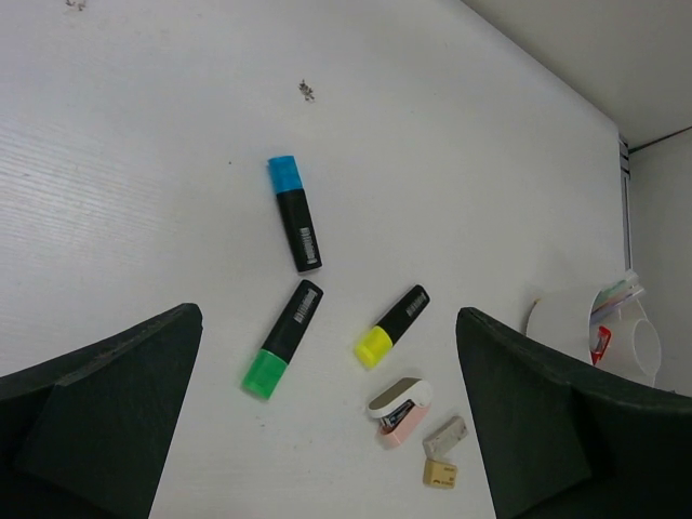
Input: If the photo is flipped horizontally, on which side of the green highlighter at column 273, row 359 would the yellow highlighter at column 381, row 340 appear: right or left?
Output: Left.
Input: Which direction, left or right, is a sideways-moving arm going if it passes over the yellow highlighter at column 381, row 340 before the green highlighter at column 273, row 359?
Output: Left.
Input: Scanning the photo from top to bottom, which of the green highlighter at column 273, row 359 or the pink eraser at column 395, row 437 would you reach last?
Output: The pink eraser.
